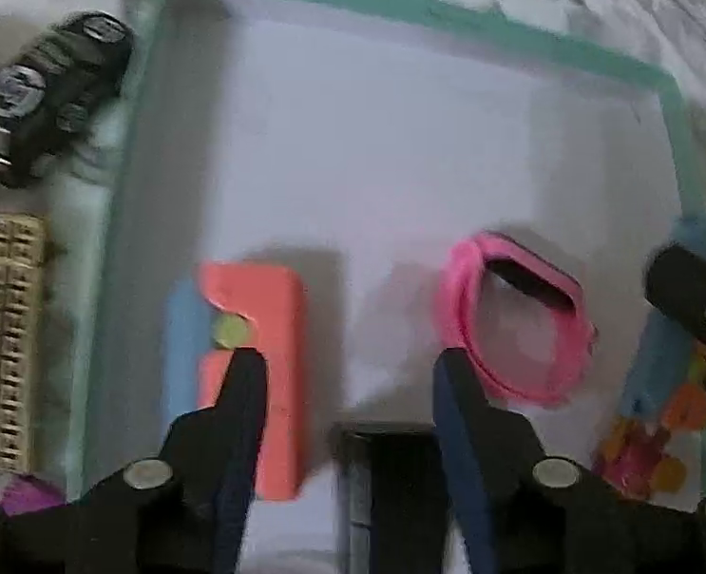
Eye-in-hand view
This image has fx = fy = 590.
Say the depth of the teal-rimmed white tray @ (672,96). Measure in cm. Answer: 23.8 cm
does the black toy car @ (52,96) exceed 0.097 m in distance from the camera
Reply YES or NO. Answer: YES
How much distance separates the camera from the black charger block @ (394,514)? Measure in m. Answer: 0.148 m
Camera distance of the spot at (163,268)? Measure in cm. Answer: 18.3 cm
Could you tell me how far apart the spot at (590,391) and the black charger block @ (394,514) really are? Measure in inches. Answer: 4.3 in
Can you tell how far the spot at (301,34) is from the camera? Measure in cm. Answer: 21.5 cm
